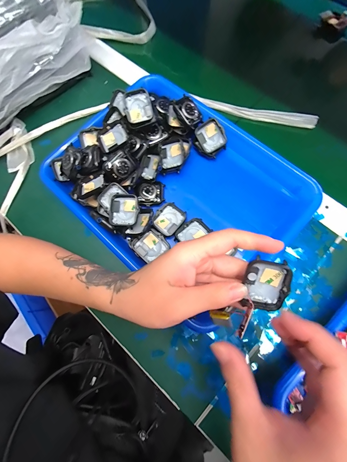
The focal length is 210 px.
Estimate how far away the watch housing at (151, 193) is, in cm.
30.4
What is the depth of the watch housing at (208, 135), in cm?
31.3
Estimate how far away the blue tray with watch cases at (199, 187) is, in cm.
28.0
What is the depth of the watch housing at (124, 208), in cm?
27.8
